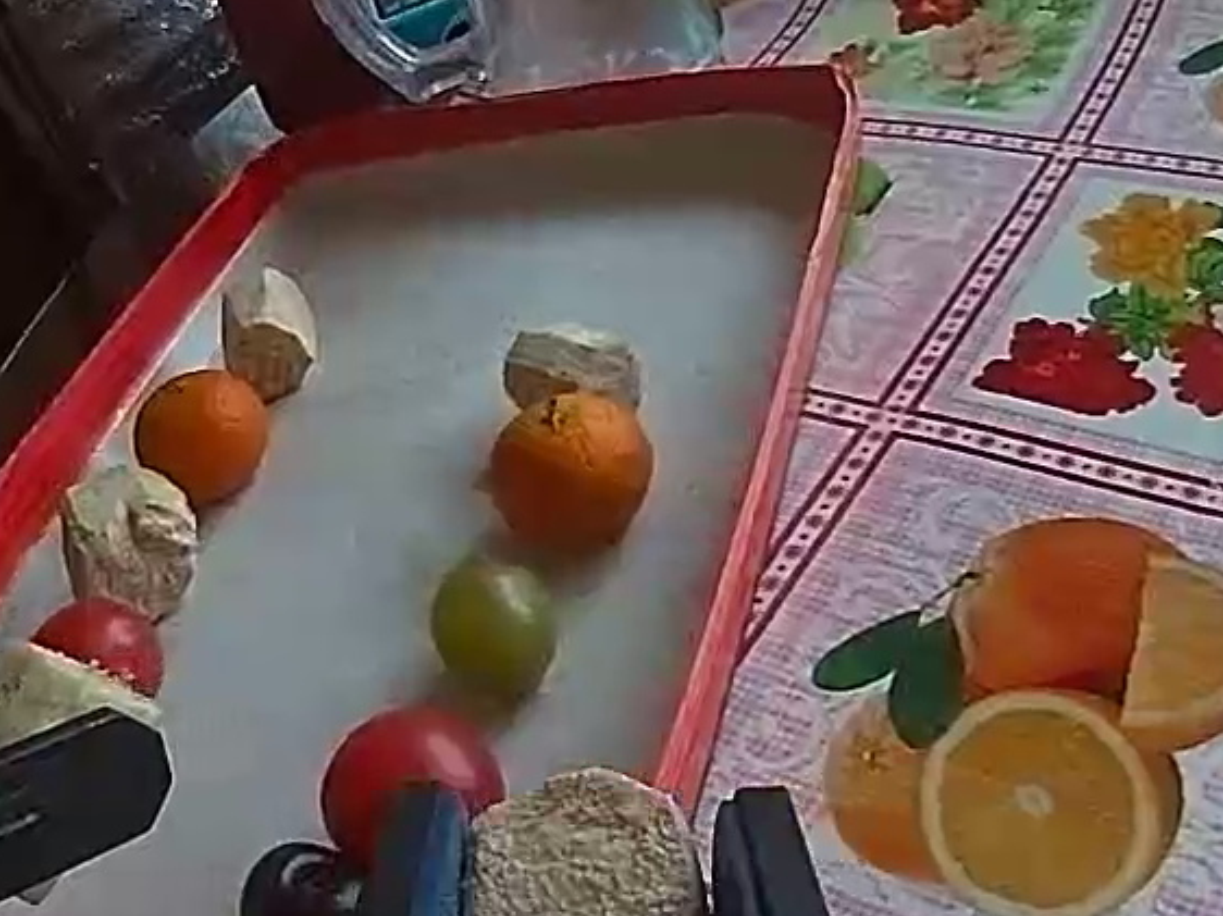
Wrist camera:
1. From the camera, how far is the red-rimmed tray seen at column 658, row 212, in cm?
The red-rimmed tray seen at column 658, row 212 sits about 39.1 centimeters away.
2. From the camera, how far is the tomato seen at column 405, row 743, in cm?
The tomato seen at column 405, row 743 sits about 23.4 centimeters away.
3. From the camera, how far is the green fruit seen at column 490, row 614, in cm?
The green fruit seen at column 490, row 614 sits about 26.2 centimeters away.
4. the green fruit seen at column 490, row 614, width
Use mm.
It's about 27 millimeters across.
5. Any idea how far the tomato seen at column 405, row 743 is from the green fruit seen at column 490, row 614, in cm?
The distance is about 3.7 centimeters.
